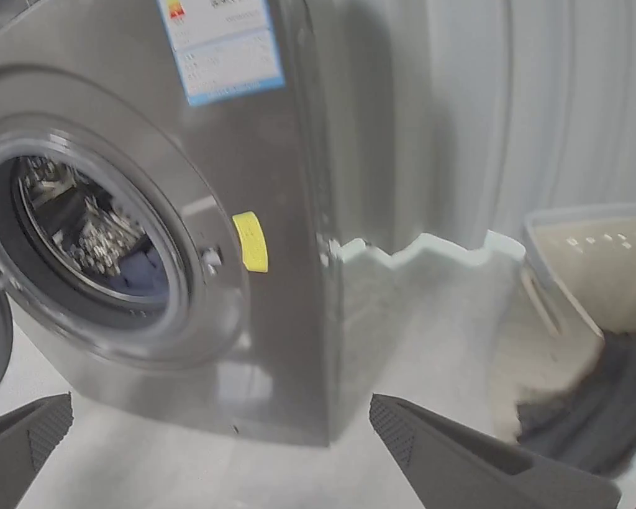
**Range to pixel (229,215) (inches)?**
It's about 10.0 in away.

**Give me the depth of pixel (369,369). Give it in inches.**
Approximately 27.9 in.

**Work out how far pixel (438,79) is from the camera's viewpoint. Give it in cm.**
Close to 74.0 cm.

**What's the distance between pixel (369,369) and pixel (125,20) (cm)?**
Roughly 72.6 cm in a straight line.

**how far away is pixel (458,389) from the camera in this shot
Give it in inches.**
Depth: 25.6 in.

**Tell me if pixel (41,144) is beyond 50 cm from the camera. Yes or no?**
no

